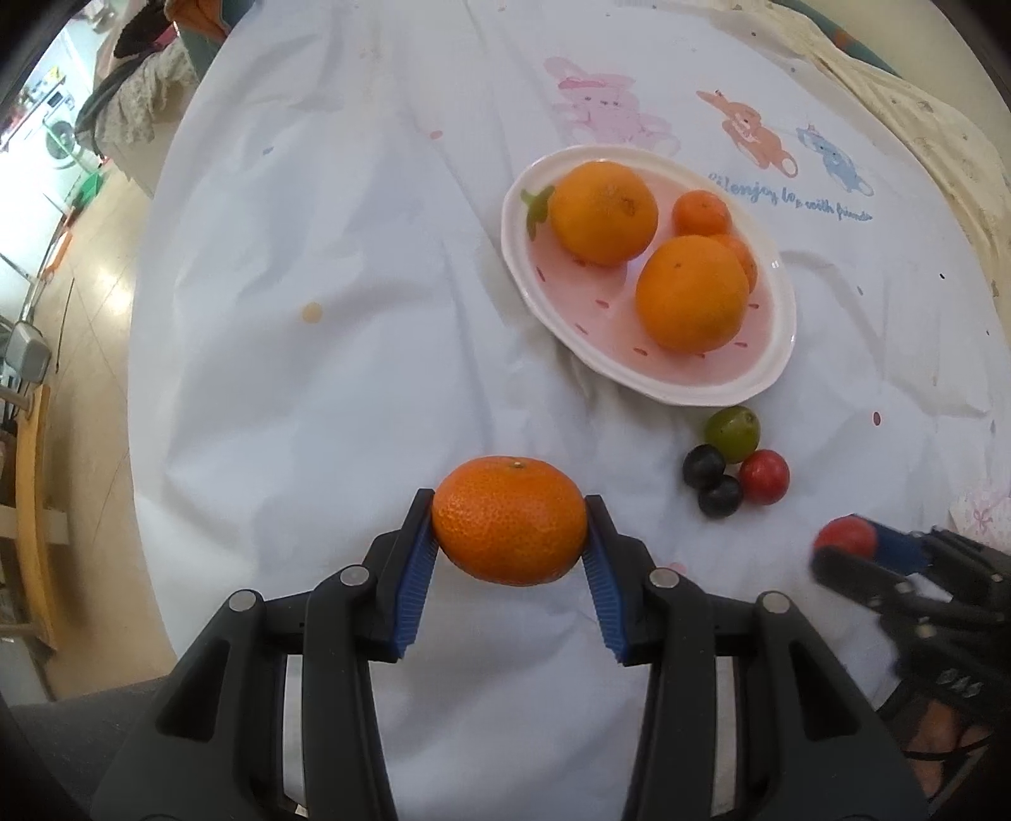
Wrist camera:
[INFO] the large orange at (693, 286) to the plate at (584, 303) straight line: 2.6 in
[INFO] farther from lens, the plate or the small orange fruit at (507, 517): The plate
